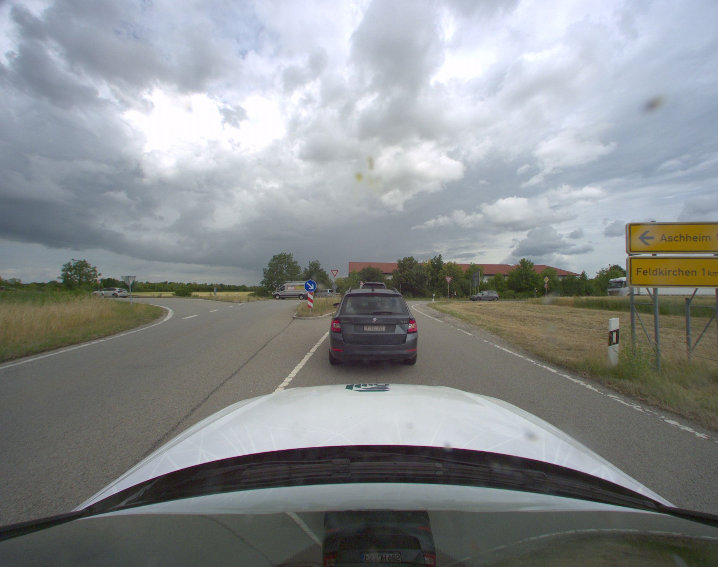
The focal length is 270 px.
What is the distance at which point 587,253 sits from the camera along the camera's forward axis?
576 centimetres

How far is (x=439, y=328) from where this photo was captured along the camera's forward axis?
10011 mm

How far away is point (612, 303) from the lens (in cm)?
2062

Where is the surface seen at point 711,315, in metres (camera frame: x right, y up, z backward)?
(19.39, -1.84, -15.00)

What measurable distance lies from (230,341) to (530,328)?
11.3 meters

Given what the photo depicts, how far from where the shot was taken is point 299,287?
38.8 metres

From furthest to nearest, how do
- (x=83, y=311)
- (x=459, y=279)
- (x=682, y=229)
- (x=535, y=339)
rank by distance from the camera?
(x=459, y=279), (x=83, y=311), (x=535, y=339), (x=682, y=229)

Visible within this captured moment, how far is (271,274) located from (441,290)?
110ft

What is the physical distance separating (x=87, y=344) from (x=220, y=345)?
12.6 feet

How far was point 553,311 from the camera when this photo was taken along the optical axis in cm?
1926

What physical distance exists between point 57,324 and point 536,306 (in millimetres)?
29532

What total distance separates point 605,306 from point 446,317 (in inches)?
614

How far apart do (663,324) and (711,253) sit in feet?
31.7

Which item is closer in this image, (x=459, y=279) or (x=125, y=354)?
(x=125, y=354)

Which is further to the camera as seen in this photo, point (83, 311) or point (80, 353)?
point (83, 311)

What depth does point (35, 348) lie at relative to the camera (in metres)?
6.45

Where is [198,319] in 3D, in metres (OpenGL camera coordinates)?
(-7.74, -1.75, -12.57)

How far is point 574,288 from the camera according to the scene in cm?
5244

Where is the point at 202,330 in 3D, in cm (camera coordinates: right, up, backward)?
(-574, -168, -952)

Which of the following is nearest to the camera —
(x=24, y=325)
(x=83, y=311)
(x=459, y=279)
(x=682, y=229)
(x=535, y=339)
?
(x=682, y=229)

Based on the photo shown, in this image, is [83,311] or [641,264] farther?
[83,311]

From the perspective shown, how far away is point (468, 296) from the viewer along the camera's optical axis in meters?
51.4

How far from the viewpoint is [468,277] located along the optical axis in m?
56.2
